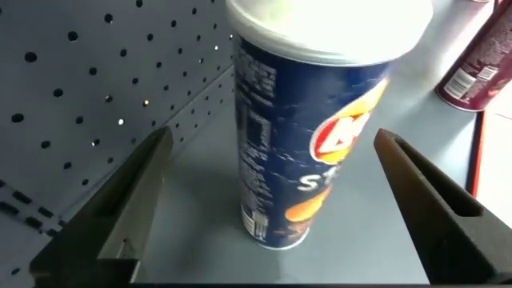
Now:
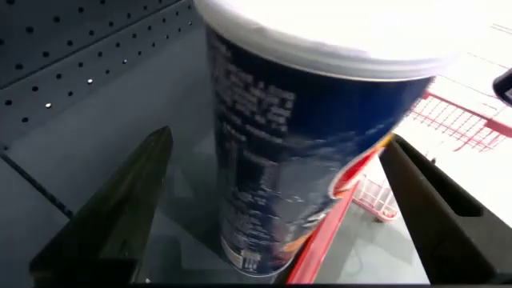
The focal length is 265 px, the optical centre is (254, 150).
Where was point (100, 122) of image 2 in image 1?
[180, 198]
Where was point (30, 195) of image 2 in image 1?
out of view
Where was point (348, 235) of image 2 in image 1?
out of view
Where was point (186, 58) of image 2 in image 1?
hidden
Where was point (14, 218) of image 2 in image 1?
out of view
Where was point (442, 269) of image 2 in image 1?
on the gripper
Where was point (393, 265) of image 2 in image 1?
out of view
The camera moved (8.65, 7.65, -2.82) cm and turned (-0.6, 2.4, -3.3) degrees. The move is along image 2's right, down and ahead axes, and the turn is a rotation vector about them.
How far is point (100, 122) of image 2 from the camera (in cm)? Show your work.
In image 1: (180, 198)
Lens distortion: small
Without the rotation = (180, 198) rotated by (0.6, -2.4, 3.3) degrees = (165, 191)
Disparity in y = 191 - 122 = 69 px
Pixels from centre = 191 - 150 = 41 px
Depth = (focal length · move down - pixels from centre · move ahead) / disparity = (265 · 7.65 - 41 · (-2.82)) / 69 = (2027.25 - (-115.62)) / 69 = 2142.87 / 69 = 31.1 cm
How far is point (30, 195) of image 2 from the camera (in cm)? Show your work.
In image 1: out of view, so can't triangulate
Estimated depth ≈ 25.0 cm
